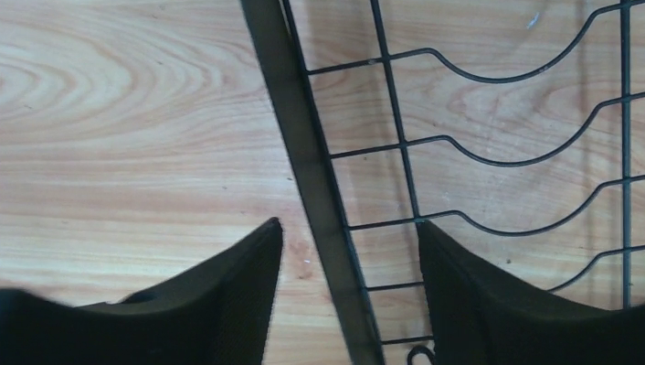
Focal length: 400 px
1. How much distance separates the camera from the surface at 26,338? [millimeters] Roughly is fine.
36
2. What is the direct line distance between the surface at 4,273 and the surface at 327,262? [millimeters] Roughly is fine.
195
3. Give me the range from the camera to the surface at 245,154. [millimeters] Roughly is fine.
200
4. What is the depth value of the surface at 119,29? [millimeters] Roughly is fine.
184
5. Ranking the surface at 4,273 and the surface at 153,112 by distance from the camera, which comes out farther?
surface at 4,273
